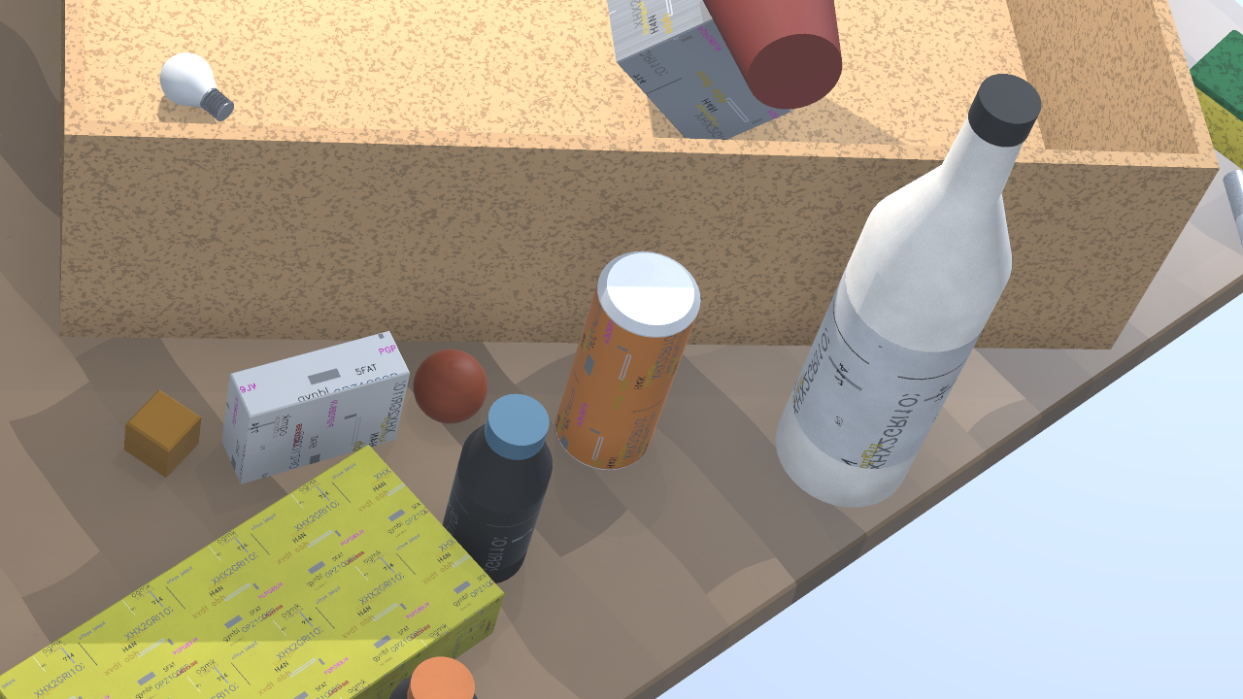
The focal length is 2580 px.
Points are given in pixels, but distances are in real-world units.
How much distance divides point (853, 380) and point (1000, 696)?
1157mm

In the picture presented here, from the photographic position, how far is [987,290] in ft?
4.14

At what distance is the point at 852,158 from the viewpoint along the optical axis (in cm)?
132.7

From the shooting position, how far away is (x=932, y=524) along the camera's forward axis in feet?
8.24

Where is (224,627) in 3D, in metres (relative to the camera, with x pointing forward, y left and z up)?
(1.248, 0.192, -0.134)

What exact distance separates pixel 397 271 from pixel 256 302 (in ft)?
0.26

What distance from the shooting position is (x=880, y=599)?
2.45m

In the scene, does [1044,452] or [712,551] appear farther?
[1044,452]

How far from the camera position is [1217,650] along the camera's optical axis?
8.169ft

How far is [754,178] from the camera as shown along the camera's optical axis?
1.33 metres

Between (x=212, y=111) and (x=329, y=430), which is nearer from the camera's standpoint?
(x=329, y=430)

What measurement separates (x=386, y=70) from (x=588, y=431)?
28.7 cm

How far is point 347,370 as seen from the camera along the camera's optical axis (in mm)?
1319

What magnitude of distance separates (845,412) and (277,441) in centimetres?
29.4

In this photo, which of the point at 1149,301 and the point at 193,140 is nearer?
the point at 193,140

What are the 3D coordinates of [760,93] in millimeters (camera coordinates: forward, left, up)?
(1369, -74, 136)

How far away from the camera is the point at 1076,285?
1.45 meters
